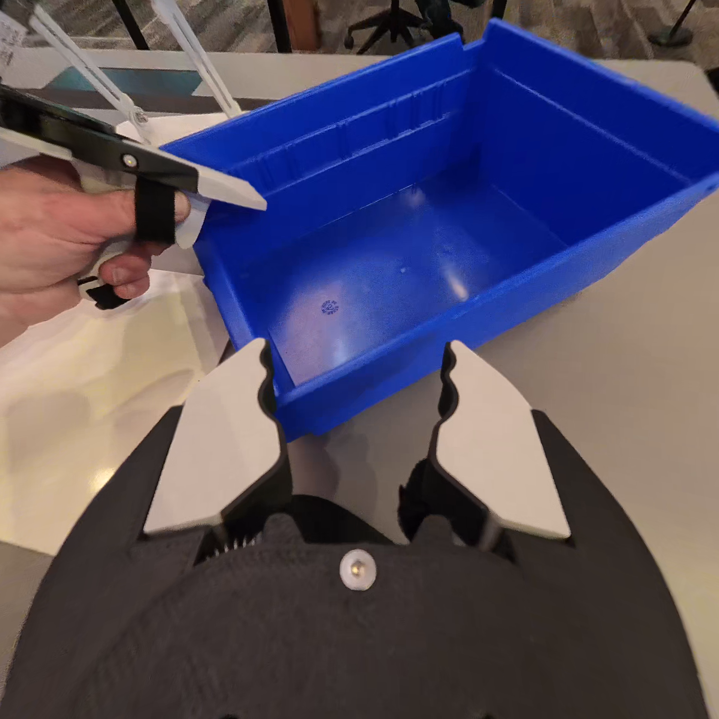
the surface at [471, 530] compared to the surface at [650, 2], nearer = The surface at [471, 530]
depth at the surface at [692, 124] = 16.7 cm
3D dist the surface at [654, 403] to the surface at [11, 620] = 42.8 cm
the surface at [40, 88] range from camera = 47.1 cm
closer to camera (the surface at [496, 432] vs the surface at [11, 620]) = The surface at [496, 432]
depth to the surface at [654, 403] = 21.1 cm
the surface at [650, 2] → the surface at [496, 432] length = 398.9 cm
